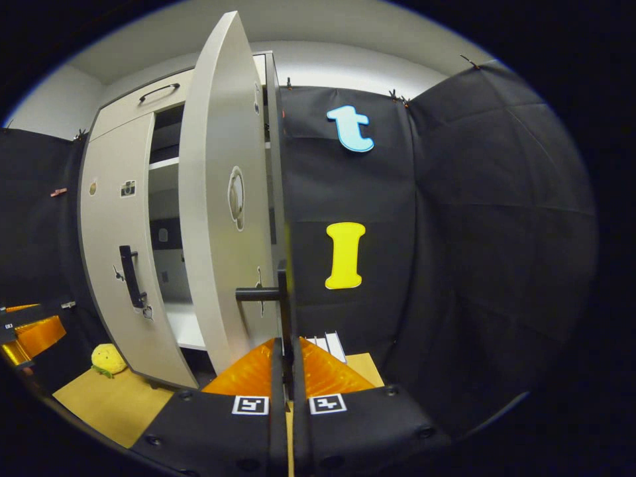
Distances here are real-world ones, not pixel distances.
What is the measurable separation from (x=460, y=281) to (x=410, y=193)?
1.535 feet

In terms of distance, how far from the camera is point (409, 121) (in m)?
0.844

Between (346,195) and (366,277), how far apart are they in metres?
0.374

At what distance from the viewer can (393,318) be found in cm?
89.5

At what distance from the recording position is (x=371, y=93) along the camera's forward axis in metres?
0.797

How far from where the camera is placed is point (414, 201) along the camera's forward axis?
0.879 metres

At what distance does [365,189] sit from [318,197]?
0.197 m

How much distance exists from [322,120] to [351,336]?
3.420 ft

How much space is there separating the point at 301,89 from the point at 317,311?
1073mm

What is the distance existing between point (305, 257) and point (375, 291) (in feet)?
1.165

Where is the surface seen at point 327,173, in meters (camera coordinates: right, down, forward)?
(0.042, -0.274, 0.756)

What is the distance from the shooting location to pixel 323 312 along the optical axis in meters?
0.804

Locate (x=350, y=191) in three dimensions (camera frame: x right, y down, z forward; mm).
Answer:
(126, -200, 785)

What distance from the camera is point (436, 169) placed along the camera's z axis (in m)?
0.753

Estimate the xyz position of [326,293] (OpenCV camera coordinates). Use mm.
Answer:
(39, 239, 797)

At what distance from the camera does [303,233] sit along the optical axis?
2.459 feet

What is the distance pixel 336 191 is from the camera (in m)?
0.769

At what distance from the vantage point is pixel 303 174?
73.3 centimetres
